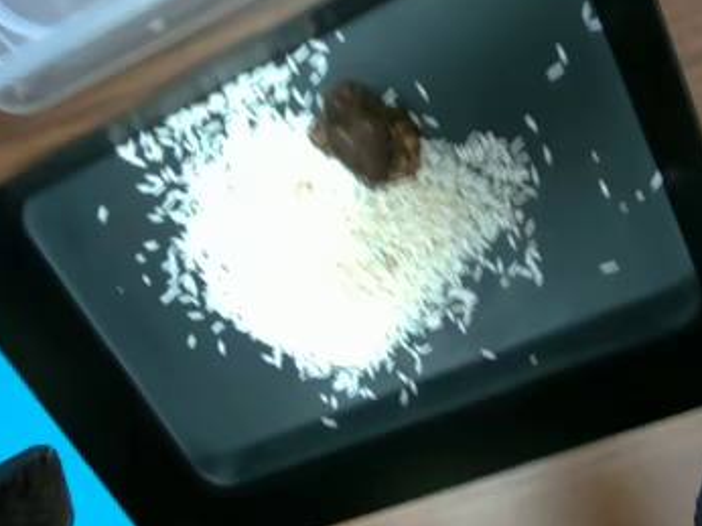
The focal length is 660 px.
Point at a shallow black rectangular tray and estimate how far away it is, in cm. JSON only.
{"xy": [193, 427], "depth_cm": 31.8}
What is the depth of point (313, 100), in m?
0.252
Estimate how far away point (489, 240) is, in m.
0.265
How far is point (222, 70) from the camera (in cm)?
25.2
